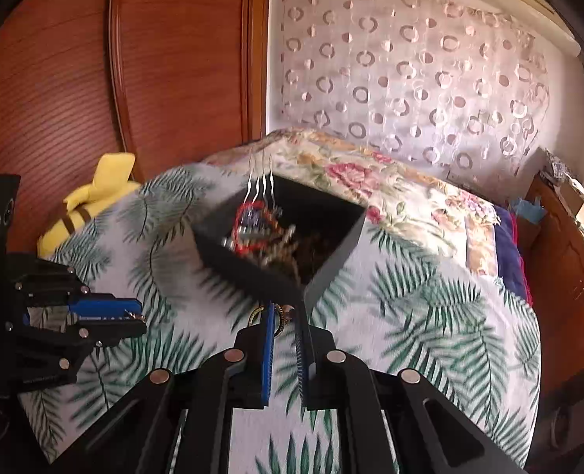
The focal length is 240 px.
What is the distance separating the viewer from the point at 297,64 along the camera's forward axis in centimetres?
172.9

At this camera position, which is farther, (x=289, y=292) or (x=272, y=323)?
(x=289, y=292)

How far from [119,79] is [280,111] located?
5.774 feet

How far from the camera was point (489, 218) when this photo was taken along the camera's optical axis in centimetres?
88.9

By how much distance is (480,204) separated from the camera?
3.173 ft

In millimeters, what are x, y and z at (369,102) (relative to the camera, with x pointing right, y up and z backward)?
(631, 1095, -1664)

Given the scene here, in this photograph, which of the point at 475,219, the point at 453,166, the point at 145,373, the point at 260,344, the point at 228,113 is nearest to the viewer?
the point at 260,344

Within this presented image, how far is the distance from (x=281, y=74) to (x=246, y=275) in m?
2.263

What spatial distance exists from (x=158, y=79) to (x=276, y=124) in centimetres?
163.7

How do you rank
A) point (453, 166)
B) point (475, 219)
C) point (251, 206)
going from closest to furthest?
point (251, 206), point (475, 219), point (453, 166)

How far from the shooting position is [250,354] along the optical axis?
3.10 inches

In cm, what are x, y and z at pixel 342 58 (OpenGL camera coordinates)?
(41.5, 145.3, -153.2)

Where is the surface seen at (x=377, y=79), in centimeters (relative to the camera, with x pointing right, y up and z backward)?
(67.7, 124.3, -150.9)

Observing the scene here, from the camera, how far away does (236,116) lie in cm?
118.0

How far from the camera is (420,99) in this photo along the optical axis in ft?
4.688

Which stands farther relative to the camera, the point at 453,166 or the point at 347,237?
the point at 453,166

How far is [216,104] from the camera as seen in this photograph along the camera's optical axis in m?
1.023

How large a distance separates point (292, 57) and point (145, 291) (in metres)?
2.231

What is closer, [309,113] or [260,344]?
[260,344]

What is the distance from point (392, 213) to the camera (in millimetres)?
837

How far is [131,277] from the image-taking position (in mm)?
226

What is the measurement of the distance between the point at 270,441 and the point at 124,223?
0.337 m

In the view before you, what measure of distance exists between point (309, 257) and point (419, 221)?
2.468ft
